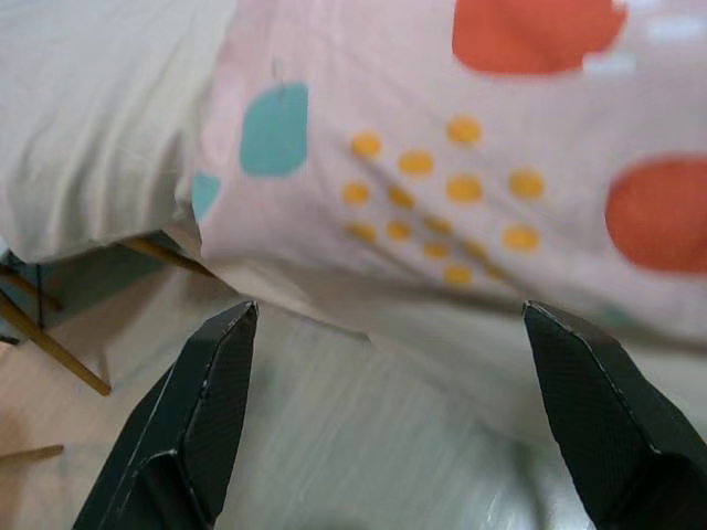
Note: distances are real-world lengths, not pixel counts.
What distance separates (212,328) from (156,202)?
36.9 cm

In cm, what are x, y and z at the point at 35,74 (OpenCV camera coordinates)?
(-29.6, -17.2, 41.5)

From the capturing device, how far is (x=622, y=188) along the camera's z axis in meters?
0.16

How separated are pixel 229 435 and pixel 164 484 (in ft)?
0.06

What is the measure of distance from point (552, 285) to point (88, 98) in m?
0.41

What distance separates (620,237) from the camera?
0.525 feet

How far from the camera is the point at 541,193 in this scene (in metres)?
0.16

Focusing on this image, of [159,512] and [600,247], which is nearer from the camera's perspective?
[159,512]

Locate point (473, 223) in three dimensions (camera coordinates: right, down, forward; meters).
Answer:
(0.047, -0.014, 0.177)

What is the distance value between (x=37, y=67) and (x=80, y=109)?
2.93 inches

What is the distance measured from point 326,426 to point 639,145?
657 millimetres

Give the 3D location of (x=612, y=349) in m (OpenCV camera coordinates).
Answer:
(0.049, 0.017, 0.084)

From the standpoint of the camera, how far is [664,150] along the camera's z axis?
15.1 centimetres

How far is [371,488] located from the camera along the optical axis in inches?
25.55

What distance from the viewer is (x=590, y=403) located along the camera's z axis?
8.3 cm

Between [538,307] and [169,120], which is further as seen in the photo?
[169,120]

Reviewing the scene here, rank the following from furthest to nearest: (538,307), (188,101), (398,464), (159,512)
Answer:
(398,464) > (188,101) > (538,307) > (159,512)

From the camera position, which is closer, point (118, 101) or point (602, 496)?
point (602, 496)

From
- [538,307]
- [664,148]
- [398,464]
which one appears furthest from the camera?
[398,464]

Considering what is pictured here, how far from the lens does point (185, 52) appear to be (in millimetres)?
365

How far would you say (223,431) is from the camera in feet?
0.27

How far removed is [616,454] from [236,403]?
7.0cm

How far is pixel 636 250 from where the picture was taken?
159 millimetres
